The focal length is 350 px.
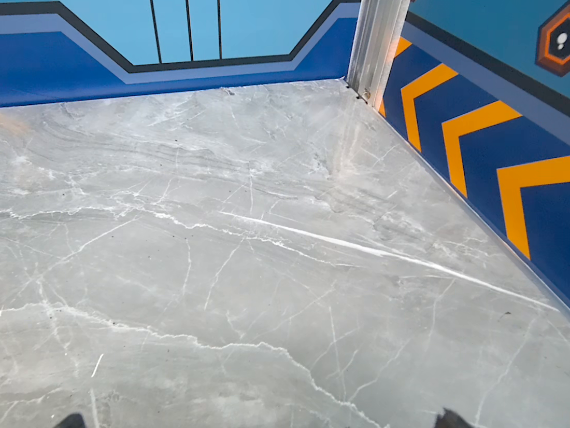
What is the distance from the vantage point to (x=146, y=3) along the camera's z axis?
0.370 metres

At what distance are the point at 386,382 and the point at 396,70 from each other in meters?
0.381

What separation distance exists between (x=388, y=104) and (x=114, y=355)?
43.0 centimetres

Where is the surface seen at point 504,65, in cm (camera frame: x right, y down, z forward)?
(18.9, -12.0, 32.2)

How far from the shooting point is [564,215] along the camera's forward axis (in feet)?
0.954

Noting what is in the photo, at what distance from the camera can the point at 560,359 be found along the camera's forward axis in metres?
0.205

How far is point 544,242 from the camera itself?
1.014ft

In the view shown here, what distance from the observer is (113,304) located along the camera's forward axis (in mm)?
199

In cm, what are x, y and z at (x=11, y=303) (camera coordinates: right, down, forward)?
(-16.2, 5.0, 19.3)

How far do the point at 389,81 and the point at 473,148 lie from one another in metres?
0.156

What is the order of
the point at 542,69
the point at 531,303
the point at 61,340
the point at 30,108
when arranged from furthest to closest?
1. the point at 30,108
2. the point at 542,69
3. the point at 531,303
4. the point at 61,340

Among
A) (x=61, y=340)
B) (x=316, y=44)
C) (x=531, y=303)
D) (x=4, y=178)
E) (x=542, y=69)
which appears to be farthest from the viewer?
(x=316, y=44)

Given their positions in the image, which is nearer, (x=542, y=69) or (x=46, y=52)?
(x=542, y=69)

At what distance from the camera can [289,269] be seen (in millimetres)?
232

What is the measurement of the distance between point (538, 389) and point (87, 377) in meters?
0.236

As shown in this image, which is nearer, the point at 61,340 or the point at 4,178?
the point at 61,340

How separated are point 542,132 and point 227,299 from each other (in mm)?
280

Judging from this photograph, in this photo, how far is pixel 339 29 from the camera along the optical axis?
45.9 cm

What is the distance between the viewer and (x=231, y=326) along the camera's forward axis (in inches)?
7.79

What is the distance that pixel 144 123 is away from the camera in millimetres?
344

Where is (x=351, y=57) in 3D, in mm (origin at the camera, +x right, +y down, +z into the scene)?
(86, -194, 483)

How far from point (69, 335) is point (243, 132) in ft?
0.745

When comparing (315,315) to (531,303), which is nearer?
(315,315)
